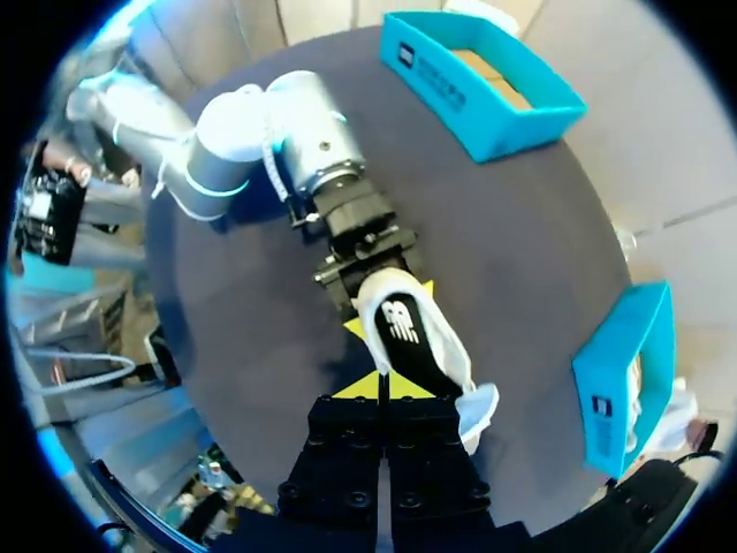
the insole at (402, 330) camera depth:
29.4 cm
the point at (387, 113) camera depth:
37.0 cm
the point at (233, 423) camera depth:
29.2 cm
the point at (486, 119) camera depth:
28.2 cm
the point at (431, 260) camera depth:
34.6 cm
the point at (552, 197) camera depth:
38.1 cm
